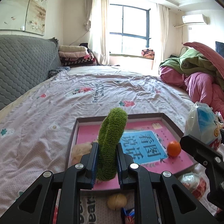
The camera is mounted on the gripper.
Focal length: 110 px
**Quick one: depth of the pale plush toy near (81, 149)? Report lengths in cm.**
Around 18.8 centimetres

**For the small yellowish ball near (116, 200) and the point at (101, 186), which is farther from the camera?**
The point at (101, 186)

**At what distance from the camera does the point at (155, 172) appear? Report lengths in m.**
Around 0.188 metres

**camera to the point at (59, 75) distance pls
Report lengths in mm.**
Around 833 millimetres

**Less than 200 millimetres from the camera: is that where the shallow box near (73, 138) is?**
No

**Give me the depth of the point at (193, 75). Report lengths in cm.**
Around 60.2 centimetres

